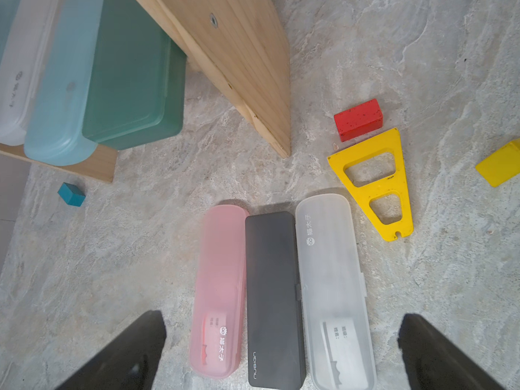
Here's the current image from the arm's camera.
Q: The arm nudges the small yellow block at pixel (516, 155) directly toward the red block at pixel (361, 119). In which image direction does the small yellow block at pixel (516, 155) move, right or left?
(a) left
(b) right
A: (a)
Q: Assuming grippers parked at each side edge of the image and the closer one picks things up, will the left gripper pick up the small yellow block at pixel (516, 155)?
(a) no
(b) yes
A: (a)
